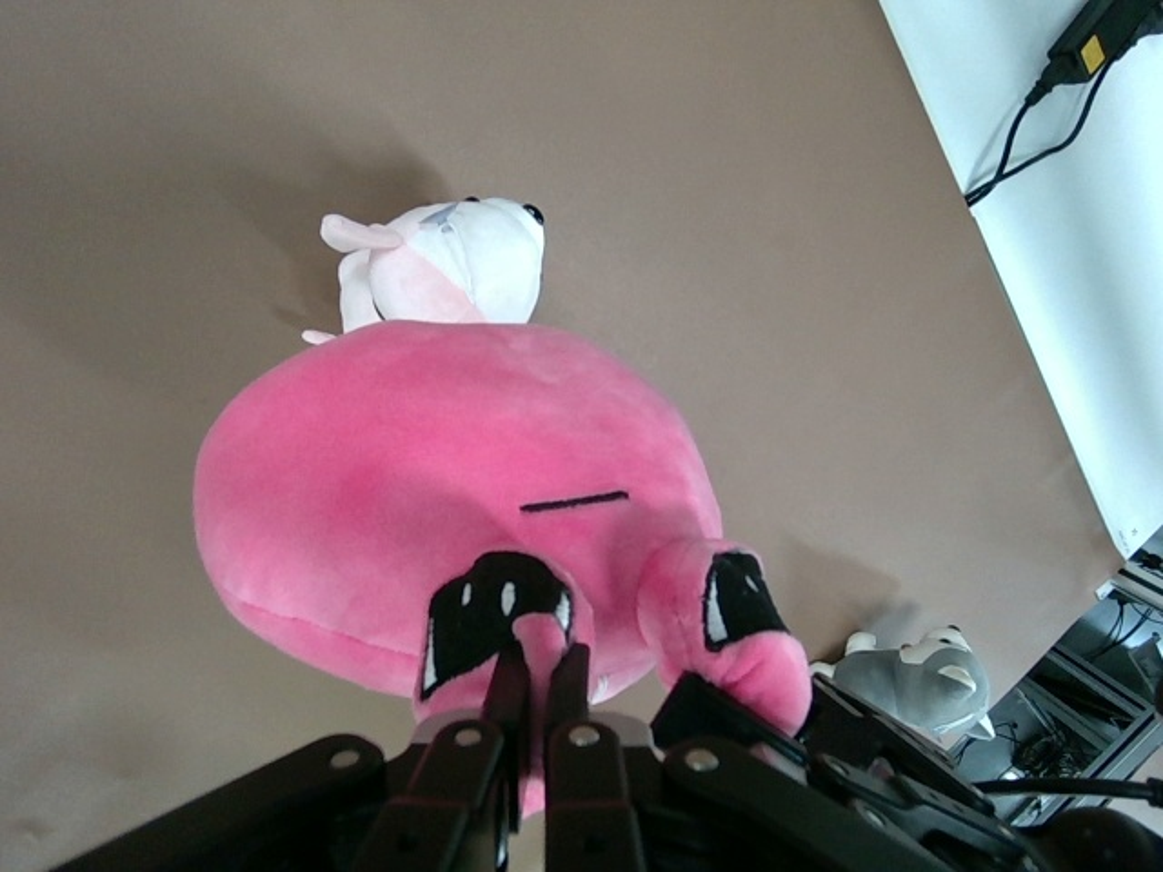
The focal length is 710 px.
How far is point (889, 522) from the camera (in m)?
0.865
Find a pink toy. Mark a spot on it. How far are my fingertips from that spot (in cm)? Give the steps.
Where the fingertips would meet: pixel (543, 710), depth ≈ 16.4 cm
Pink toy: pixel (409, 467), depth ≈ 21.0 cm
Forward = object depth − fingertip depth = 21.0 − 16.4 = 4.6 cm
Right of the fingertips ≈ -4.2 cm
Down from the fingertips ≈ -5.5 cm
Distance = √(forward² + right² + down²) = √(4.6² + (-4.2)² + (-5.5)²) = 8.3 cm
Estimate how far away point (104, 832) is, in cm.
61.9
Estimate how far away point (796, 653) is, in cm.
18.5
